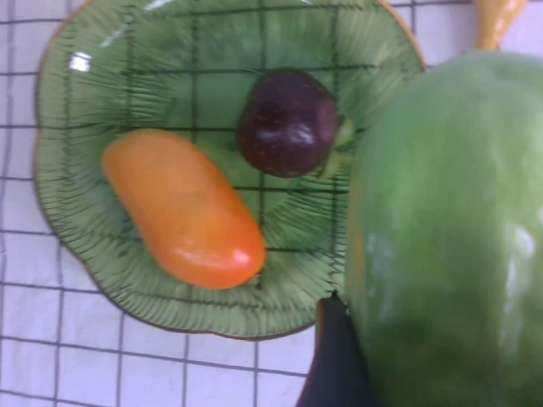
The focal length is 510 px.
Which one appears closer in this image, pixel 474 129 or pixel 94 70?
pixel 474 129

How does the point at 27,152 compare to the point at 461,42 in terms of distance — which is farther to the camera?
the point at 27,152

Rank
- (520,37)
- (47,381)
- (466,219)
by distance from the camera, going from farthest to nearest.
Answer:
(47,381)
(520,37)
(466,219)

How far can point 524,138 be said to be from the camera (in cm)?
8.3

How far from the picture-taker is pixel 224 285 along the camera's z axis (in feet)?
0.95

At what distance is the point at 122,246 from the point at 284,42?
0.17 meters

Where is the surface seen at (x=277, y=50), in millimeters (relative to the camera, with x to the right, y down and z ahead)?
(4, -101, 341)

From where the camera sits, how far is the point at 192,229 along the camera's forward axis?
0.892 feet

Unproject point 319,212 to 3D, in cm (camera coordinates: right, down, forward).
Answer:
(3.1, 0.6, 33.1)

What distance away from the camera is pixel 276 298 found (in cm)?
31.9

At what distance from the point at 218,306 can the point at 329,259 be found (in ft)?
0.25

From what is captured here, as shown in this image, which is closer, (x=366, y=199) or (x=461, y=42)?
(x=366, y=199)

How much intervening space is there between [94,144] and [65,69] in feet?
0.17

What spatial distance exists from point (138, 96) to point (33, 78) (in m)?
0.08

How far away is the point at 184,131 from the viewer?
0.35 m

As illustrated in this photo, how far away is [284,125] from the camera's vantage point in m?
0.27

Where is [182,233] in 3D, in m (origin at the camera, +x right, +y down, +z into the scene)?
(-0.048, 0.016, 0.274)

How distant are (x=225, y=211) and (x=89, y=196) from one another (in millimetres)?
124

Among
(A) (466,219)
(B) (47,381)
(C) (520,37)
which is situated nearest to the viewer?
(A) (466,219)

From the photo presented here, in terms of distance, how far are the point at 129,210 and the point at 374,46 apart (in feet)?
0.58

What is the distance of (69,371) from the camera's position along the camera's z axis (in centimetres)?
35.4

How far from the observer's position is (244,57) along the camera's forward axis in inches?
13.61

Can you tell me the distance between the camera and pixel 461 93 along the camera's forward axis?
8.9 centimetres
